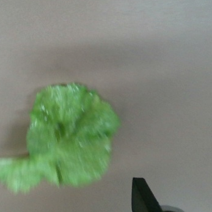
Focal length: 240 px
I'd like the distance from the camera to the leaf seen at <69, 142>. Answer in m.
0.278 metres
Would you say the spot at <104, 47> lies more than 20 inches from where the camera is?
no
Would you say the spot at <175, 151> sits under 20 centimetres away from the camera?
no
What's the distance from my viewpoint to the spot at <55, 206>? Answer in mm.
305 millimetres
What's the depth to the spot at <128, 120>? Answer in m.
0.307 metres
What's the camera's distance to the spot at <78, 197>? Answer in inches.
12.3 inches
